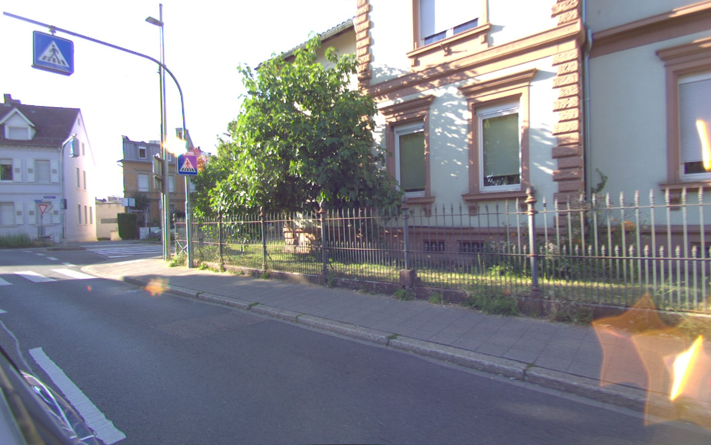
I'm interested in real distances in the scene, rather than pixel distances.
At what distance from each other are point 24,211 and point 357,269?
119ft

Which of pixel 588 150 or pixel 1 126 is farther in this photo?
pixel 1 126

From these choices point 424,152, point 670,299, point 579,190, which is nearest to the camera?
point 670,299

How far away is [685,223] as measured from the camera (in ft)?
22.9

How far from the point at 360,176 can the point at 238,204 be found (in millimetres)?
4544

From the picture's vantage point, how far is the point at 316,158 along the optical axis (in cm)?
864

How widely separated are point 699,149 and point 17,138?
43.6 m

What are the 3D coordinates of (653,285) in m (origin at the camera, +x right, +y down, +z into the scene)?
(4.85, 1.00, 5.91)

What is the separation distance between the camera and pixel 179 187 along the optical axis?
42.5 meters

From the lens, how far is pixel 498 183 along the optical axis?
8825 millimetres

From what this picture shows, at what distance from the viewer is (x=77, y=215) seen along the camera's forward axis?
36966mm

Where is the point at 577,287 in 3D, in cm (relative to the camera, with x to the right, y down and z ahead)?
(344, 98, 558)

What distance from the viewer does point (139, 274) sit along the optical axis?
11.3m

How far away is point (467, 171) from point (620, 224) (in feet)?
10.7

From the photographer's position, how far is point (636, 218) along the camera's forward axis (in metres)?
7.46

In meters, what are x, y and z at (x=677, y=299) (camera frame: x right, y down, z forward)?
(4.22, 0.98, 4.76)

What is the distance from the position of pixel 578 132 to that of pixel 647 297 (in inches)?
144

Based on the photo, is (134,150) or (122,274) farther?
(134,150)

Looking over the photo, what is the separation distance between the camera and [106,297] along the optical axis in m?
8.36

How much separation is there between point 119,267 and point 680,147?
54.7 ft

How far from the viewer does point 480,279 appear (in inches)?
264

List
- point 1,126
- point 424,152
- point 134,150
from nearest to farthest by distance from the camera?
point 424,152 → point 1,126 → point 134,150
